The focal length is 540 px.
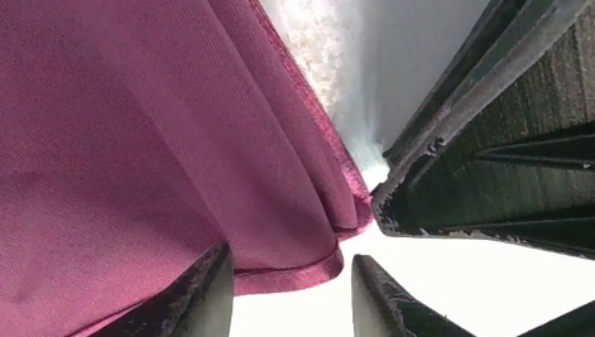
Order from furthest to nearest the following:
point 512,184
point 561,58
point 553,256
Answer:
point 553,256 → point 512,184 → point 561,58

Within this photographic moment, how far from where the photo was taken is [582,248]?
0.375 feet

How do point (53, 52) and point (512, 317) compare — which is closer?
point (53, 52)

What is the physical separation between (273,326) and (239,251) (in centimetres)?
3.8

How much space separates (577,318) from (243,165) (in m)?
0.16

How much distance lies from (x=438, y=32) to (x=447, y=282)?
88mm

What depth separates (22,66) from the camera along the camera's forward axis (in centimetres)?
12.1

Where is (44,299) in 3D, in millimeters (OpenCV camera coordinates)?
(-73, 38, 154)

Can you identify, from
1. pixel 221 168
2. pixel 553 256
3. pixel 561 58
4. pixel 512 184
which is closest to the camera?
pixel 561 58

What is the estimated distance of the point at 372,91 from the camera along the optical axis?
144 mm

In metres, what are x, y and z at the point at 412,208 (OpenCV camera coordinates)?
(0.028, 0.010, 0.130)

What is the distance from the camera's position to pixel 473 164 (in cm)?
11.7

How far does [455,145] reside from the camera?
0.11m

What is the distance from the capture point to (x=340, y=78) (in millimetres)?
140

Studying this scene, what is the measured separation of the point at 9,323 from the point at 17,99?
0.235 feet

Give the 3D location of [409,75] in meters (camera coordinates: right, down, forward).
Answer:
(0.029, -0.024, 0.144)

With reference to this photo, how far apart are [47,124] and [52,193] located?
19mm

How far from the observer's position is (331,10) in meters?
0.13

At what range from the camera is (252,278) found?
0.16 meters

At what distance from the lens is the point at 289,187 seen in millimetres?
144

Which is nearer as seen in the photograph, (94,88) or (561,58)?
(561,58)

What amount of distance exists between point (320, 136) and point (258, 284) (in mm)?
50

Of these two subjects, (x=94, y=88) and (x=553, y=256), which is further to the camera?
(x=553, y=256)
